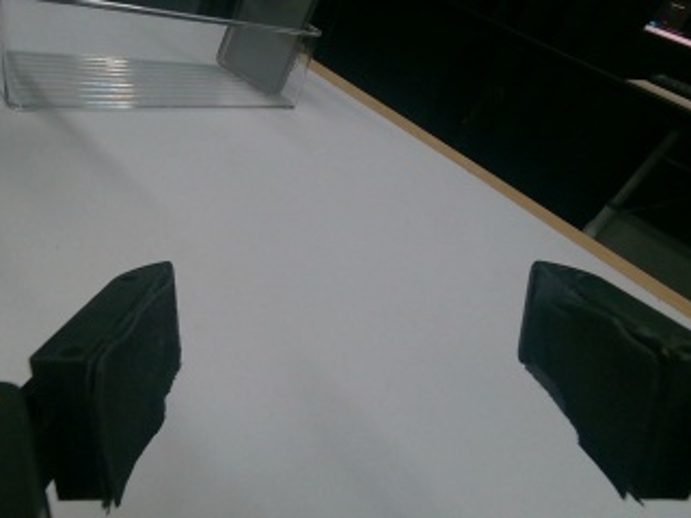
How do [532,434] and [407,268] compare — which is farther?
[407,268]

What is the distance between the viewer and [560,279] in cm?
8.7

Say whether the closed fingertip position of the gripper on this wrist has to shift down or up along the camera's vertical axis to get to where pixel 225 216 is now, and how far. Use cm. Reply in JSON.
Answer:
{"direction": "up", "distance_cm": 3.2}

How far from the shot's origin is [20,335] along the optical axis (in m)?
0.171

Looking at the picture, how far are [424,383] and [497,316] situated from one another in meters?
0.093

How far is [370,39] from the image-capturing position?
1.596 m

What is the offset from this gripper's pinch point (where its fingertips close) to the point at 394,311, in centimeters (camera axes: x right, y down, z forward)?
(2.7, 2.3, 15.6)

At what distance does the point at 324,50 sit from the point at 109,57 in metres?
1.475

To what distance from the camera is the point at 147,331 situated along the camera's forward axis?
76mm

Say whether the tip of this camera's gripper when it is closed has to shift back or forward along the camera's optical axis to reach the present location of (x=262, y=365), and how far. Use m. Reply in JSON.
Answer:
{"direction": "forward", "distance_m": 0.092}

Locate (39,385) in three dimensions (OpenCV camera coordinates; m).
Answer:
(-0.041, 0.017, 0.060)

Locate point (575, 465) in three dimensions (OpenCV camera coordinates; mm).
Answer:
(108, 98, 230)

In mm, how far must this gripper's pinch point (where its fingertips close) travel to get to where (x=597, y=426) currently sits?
57

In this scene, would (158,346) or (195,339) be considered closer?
(158,346)

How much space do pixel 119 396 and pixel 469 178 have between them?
0.453m

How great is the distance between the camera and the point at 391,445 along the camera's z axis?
7.82 inches

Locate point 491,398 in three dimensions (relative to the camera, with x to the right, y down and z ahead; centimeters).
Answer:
(7.3, 7.1, 24.4)

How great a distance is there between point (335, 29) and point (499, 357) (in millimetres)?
1622

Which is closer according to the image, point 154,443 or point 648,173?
point 154,443

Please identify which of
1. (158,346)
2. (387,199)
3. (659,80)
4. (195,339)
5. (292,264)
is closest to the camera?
(158,346)

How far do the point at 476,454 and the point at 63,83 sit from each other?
343 millimetres

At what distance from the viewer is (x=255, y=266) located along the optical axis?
0.835ft

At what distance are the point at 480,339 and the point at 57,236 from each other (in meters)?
0.233

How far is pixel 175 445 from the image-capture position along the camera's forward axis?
163mm

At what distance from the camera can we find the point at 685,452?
7.0 cm

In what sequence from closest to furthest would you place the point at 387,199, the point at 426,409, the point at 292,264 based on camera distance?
1. the point at 426,409
2. the point at 292,264
3. the point at 387,199

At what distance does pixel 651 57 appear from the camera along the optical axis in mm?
1732
